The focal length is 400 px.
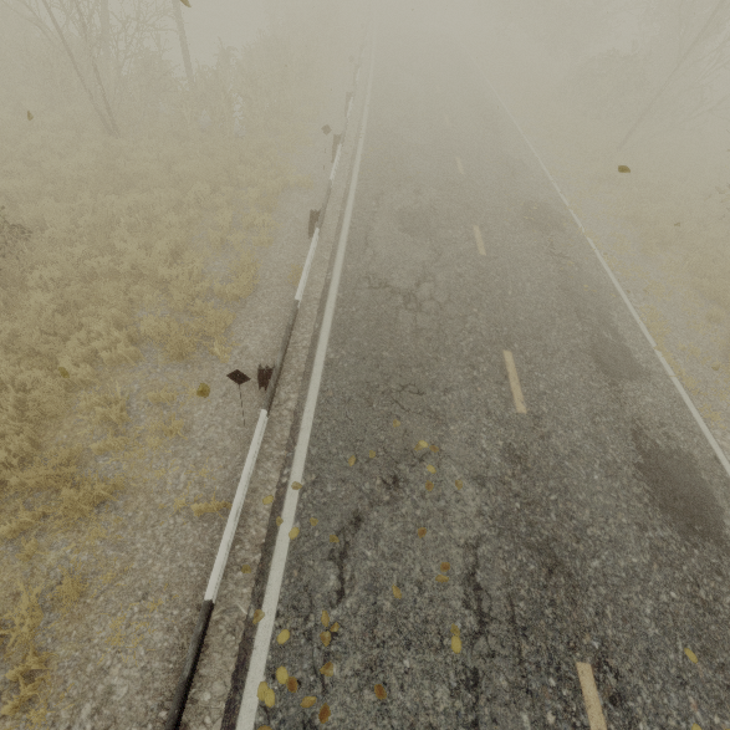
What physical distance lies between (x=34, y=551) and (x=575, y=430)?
7.99 meters

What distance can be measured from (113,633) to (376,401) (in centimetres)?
448

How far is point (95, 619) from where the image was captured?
4460mm

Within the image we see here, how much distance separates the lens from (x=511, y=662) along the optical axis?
4583 mm

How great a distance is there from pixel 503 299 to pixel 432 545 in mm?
5933

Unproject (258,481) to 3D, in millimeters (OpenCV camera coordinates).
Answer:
(-1556, 1686, 5758)

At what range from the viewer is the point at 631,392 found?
25.7 ft

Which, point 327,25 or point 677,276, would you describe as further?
point 327,25

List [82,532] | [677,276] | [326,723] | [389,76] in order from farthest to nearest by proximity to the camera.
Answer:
1. [389,76]
2. [677,276]
3. [82,532]
4. [326,723]

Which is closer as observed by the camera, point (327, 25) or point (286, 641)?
point (286, 641)

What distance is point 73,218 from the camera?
940cm

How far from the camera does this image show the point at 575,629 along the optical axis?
4894 mm

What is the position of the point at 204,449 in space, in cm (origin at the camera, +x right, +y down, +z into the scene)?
(-244, 127, 599)

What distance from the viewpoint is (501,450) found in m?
6.43

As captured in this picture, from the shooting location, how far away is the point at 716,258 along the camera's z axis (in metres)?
12.8

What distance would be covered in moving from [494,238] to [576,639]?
30.3ft

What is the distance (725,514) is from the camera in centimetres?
639

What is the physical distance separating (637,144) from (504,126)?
7.15 metres

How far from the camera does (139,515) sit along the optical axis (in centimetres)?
524

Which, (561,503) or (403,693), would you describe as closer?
(403,693)

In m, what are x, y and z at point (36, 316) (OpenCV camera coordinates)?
(-5.83, -0.87, 6.90)

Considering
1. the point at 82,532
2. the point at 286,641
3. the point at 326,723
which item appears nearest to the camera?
the point at 326,723
